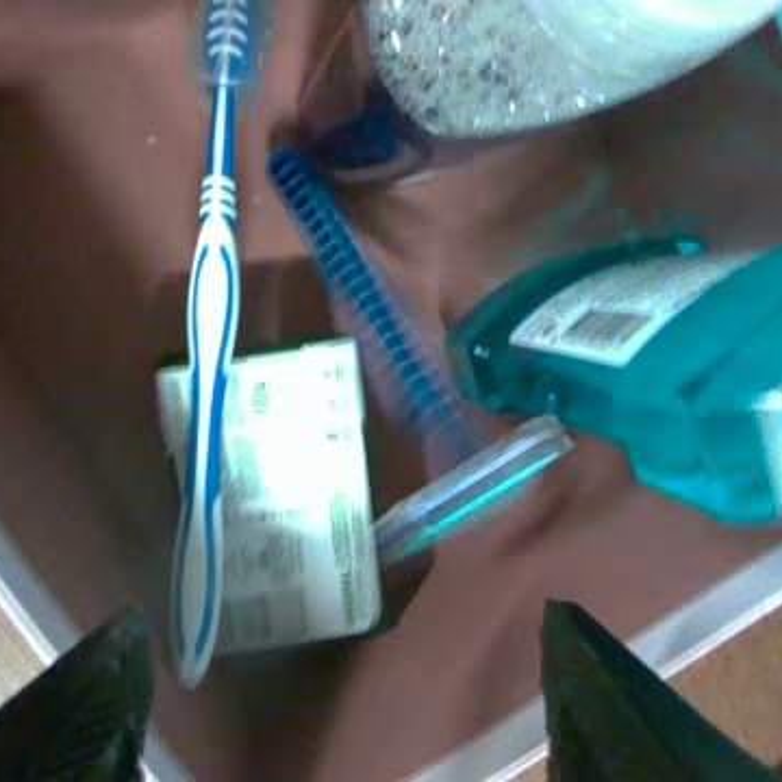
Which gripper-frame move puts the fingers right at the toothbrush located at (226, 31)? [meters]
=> 0.031 left / 0.081 up / 0.159 forward
